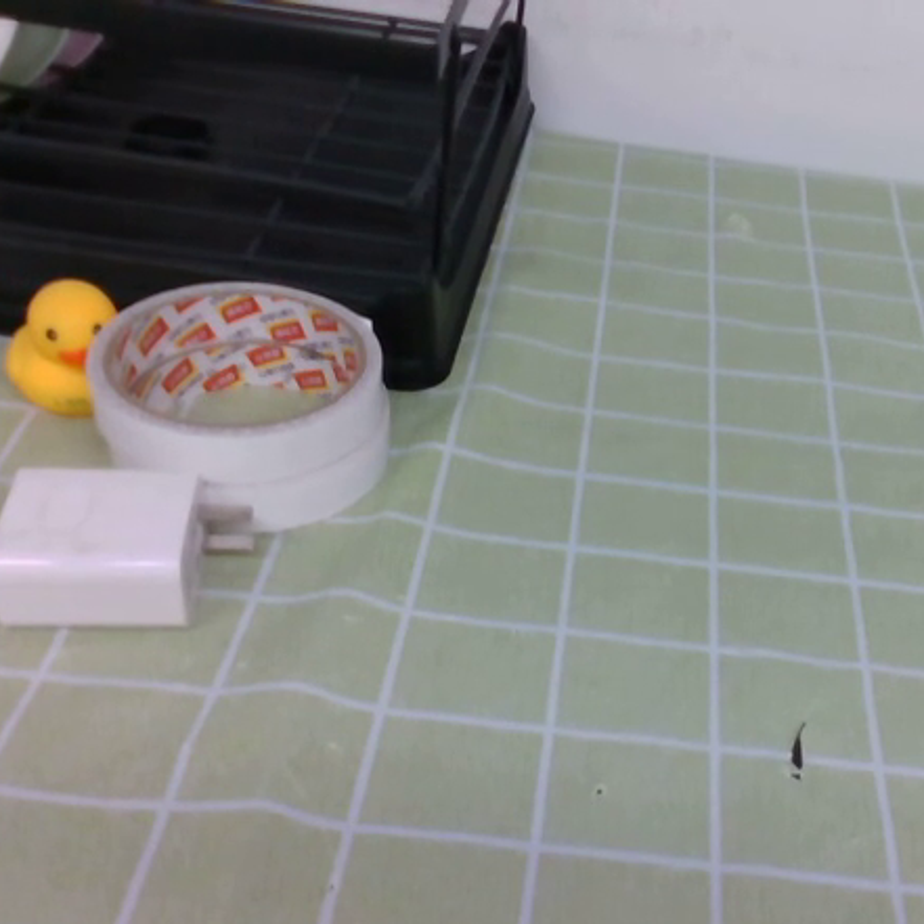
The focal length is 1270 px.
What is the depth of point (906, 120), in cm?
66.9
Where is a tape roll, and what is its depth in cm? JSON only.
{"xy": [189, 355], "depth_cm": 44.9}
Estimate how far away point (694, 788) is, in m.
0.366
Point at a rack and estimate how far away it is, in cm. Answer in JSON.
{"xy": [325, 151], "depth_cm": 58.7}
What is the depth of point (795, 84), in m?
0.662
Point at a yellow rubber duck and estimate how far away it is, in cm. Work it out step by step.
Location: (68, 313)
Endpoints: (43, 408), (75, 279)
Apparent size = sqrt((75 - 43)^2 + (408 - 279)^2) = 133 px
True size ≈ 4.5 cm
Depth = focal length * true size / apparent size = 1270 * 4.5 / 133 = 43.0 cm
